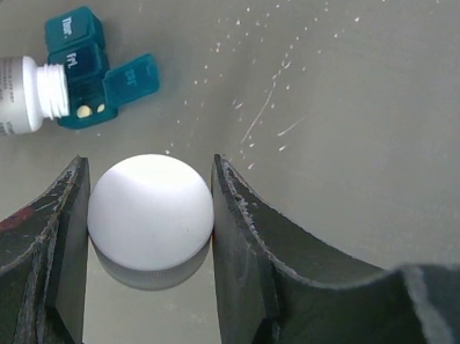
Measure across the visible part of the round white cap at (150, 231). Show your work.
Physical size: about 4.0 cm
Edge pixels: (150, 155), (150, 288)
Size in pixels = 288 - 155 = 133 px
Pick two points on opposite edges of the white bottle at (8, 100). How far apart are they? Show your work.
Physical size: about 4.7 cm
Edge pixels: (5, 58), (11, 133)
Size in pixels = sqrt((11 - 5)^2 + (133 - 58)^2) = 75 px
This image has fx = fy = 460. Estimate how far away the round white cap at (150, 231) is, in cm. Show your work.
Distance from the camera = focal length * physical size / size in pixels = 460 * 4.0 / 133 = 13.8 cm
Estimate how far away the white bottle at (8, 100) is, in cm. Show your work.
Distance from the camera = focal length * physical size / size in pixels = 460 * 4.7 / 75 = 28.8 cm
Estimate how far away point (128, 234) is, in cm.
12.8
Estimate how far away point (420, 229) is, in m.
0.249
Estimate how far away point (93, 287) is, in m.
0.301
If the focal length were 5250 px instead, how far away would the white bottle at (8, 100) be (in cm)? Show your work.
Distance from the camera = focal length * physical size / size in pixels = 5250 * 4.7 / 75 = 329.0 cm
